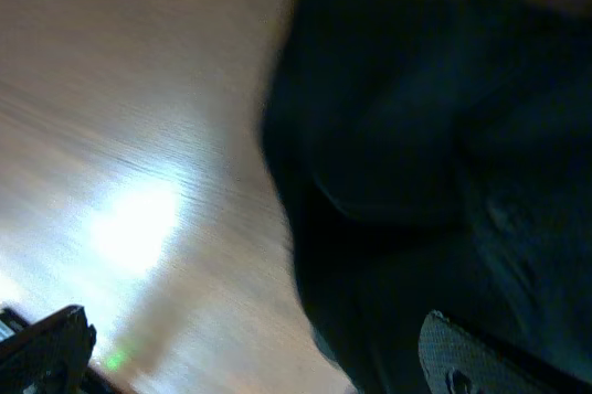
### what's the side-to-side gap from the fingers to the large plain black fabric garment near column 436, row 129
right 0.096 m

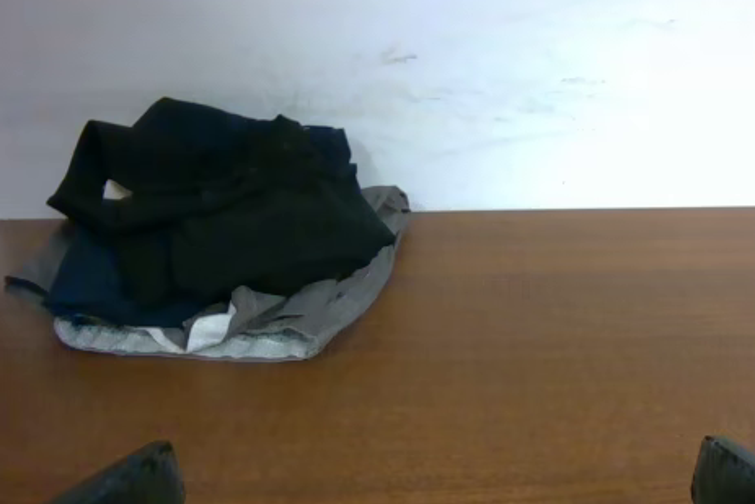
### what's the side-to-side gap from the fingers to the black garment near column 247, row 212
left 0.158 m

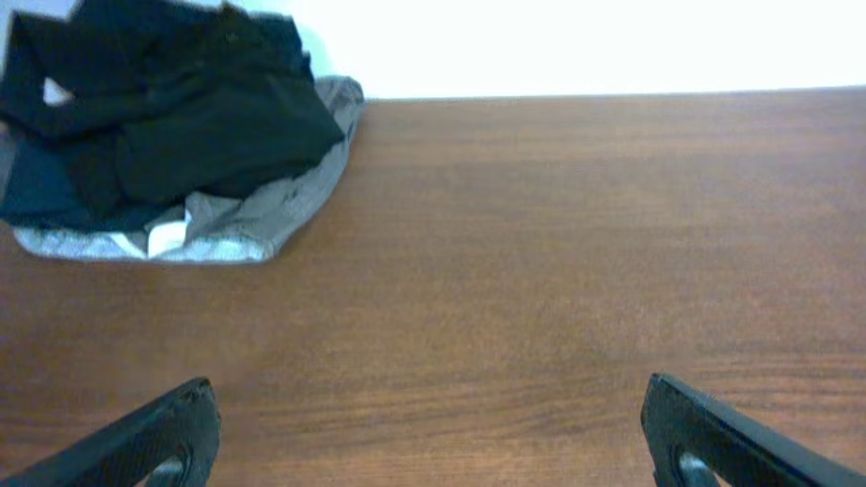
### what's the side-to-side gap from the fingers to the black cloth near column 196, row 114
left 0.195 m

